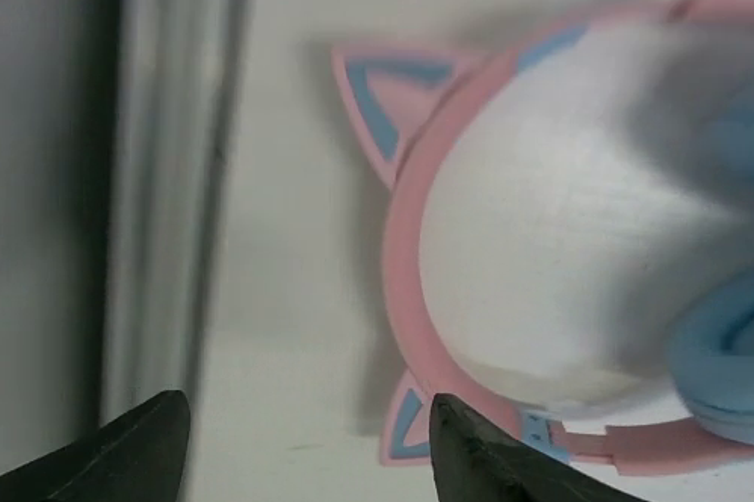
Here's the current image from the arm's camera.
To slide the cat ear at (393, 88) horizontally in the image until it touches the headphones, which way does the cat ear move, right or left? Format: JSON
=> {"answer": "right"}
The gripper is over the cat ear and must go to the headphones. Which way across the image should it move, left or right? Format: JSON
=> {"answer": "right"}
